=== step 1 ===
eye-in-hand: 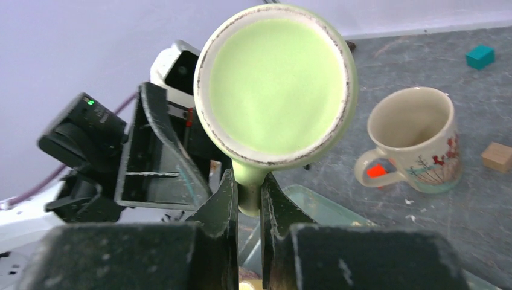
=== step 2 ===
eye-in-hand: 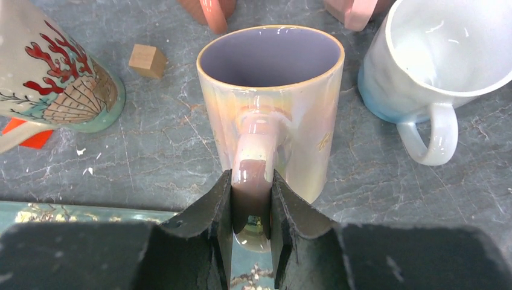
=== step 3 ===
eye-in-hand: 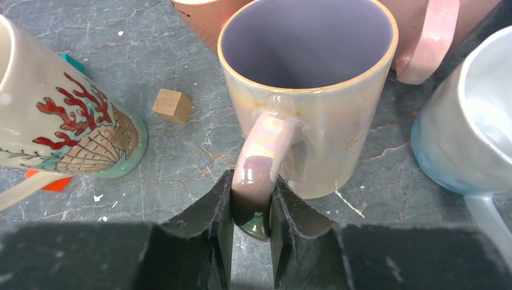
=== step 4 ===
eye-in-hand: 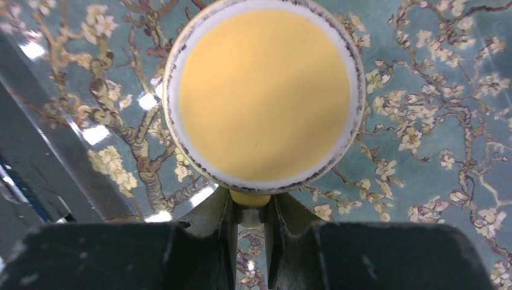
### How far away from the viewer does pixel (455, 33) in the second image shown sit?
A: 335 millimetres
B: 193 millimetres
B

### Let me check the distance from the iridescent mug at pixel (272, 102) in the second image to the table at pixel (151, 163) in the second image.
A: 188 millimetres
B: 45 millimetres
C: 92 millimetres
A

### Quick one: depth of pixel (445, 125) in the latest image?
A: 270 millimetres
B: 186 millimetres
B

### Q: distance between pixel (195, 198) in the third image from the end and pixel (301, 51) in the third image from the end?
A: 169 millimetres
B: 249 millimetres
A

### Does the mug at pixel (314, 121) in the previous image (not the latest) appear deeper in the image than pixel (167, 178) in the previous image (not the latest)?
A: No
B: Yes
A

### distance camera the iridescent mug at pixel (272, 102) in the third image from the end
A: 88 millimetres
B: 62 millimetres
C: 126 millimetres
C

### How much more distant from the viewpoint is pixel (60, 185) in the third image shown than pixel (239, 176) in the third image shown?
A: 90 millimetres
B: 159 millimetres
B

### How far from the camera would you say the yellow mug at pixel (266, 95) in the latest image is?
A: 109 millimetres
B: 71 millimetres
B

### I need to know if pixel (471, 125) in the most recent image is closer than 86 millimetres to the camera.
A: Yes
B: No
B

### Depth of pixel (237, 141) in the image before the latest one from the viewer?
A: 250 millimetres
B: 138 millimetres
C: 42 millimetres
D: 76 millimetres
A

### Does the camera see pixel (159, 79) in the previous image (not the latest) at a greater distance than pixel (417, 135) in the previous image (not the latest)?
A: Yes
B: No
A

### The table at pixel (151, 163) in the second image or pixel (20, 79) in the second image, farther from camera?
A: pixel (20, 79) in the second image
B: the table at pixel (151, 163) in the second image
B

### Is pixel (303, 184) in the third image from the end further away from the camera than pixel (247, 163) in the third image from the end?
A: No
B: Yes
B

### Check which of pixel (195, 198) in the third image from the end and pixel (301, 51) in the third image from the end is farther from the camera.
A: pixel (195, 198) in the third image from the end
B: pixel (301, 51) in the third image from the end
A

